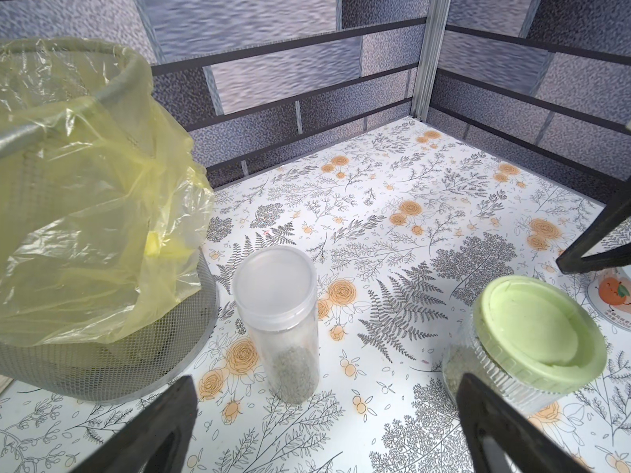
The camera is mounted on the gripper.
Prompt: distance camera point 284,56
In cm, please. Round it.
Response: That's 53 cm.

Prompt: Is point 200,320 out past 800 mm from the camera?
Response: no

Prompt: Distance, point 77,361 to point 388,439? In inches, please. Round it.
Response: About 12 in apart.

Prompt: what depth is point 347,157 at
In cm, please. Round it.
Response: Roughly 62 cm from the viewpoint.

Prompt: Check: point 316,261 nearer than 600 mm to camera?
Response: yes

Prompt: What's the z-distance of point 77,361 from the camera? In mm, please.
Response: Its depth is about 239 mm.

